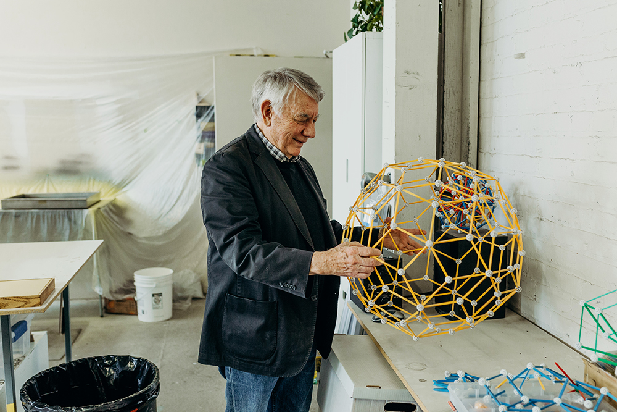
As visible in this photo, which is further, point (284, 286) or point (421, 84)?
point (421, 84)

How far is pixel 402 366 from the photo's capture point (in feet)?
4.99

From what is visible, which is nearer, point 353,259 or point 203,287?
point 353,259

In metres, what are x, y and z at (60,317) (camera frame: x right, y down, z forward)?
(-1.95, 0.87, 3.88)

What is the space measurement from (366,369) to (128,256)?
11.1 ft

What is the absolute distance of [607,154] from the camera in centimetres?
148

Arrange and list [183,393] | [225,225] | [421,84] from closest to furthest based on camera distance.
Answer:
[225,225] < [421,84] < [183,393]

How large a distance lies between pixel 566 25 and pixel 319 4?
3.33m

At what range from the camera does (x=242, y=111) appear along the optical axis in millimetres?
4199

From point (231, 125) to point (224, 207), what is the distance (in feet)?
9.38

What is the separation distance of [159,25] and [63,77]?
0.96m

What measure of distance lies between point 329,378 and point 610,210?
41.5 inches

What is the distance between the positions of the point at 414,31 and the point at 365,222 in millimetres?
871

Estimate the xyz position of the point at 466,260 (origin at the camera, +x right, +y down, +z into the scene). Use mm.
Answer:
(597, 207, 1862)

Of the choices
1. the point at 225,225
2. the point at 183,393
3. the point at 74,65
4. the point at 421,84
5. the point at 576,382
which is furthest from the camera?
the point at 74,65

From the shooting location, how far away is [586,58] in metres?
1.54

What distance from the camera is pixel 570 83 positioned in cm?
162

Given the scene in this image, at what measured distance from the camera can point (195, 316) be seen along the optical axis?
416 centimetres

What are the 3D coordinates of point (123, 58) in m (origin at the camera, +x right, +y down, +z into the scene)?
(-1.65, -1.31, 4.40)

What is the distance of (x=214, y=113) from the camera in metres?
4.44

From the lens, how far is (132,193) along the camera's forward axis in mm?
4504

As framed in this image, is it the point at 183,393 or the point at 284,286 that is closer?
the point at 284,286

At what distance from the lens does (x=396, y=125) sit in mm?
2150
